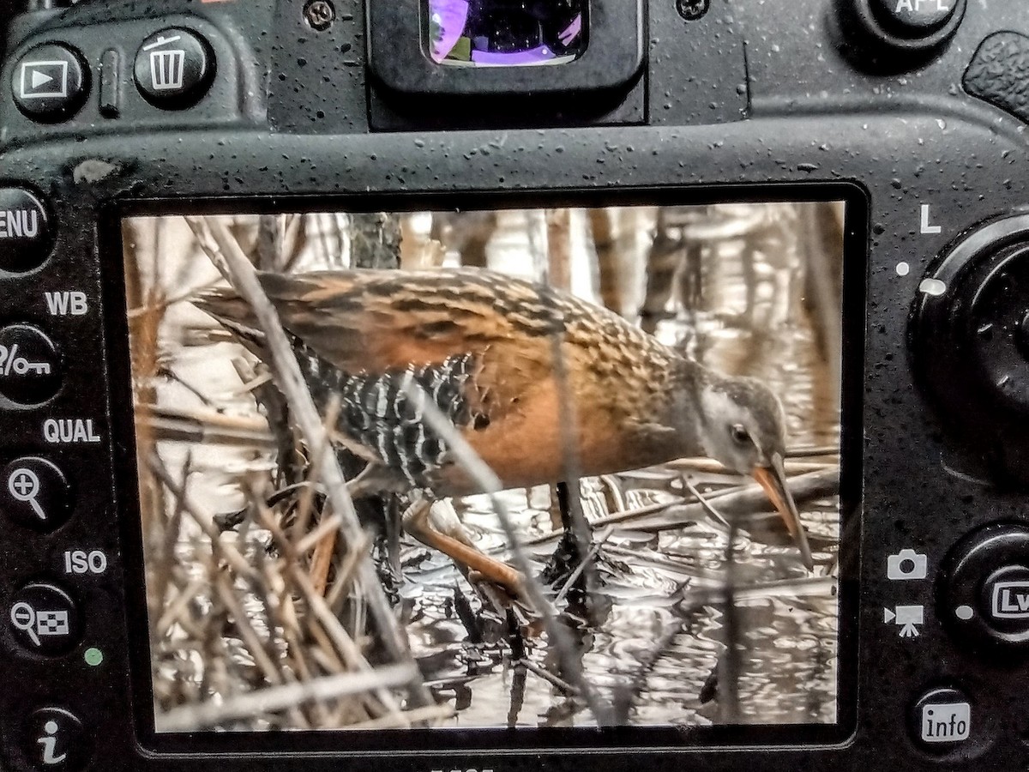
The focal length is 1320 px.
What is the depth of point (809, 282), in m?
0.117
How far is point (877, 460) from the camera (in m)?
0.119
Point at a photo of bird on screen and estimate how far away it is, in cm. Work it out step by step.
Position in the image: (489, 465)
Edges: (139, 470), (833, 465)
Size in pixels = √((833 − 139)² + (470 − 465)²) = 694 px
Actual size ≈ 6.4 cm
Distance from the camera = focal length × actual size / size in pixels = 1320 × 6.4 / 694 = 12.2 cm
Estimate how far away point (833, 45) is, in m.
0.115
